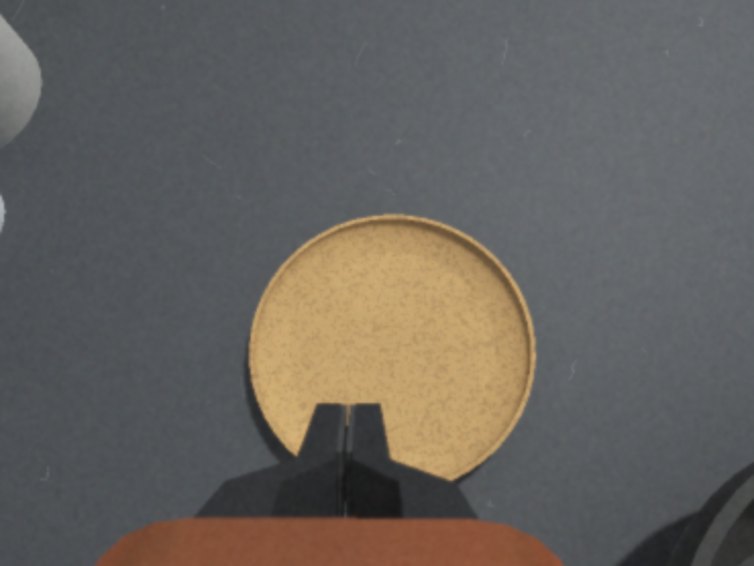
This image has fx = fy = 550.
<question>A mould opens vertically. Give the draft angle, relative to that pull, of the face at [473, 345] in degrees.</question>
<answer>90°.</answer>
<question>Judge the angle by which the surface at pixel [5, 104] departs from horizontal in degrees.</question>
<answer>90°.</answer>
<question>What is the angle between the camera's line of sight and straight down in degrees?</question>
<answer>21°.</answer>
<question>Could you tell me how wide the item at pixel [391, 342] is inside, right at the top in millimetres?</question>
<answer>127 millimetres.</answer>
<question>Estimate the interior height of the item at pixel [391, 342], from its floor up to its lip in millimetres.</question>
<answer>9 millimetres.</answer>
